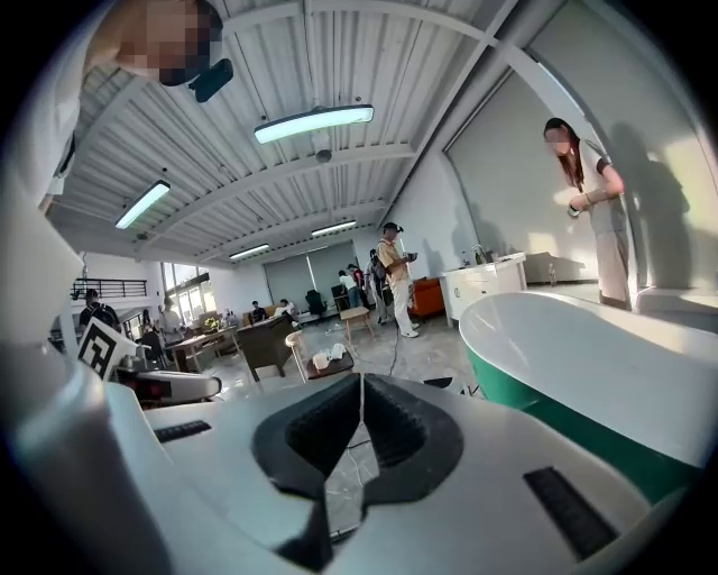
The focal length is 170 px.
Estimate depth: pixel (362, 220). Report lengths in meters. 4.410 m
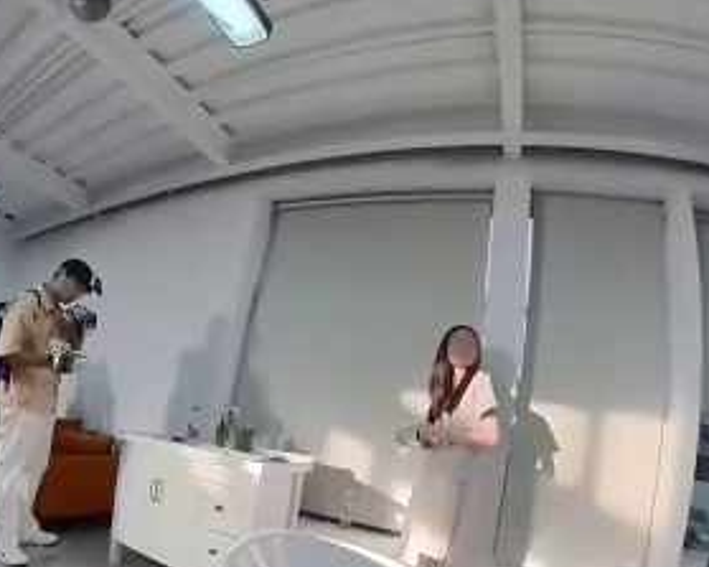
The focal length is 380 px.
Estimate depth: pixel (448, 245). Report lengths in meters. 2.411 m
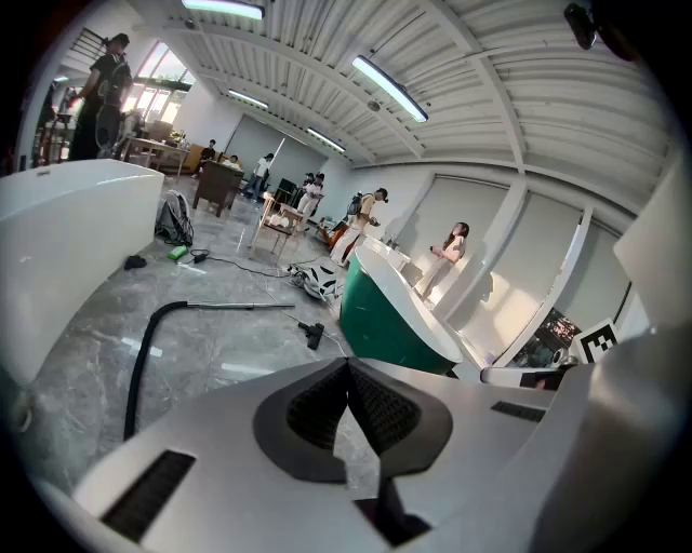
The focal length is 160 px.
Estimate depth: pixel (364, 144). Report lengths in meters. 3.755 m
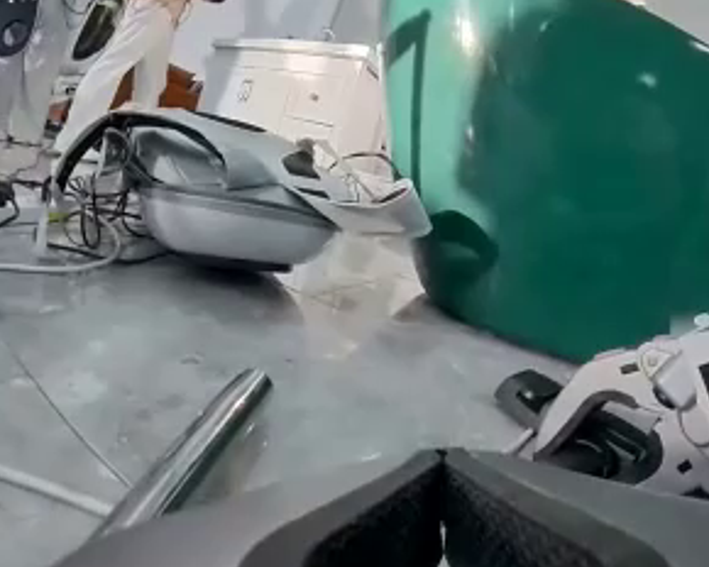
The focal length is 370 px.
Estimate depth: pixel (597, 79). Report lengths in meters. 0.397 m
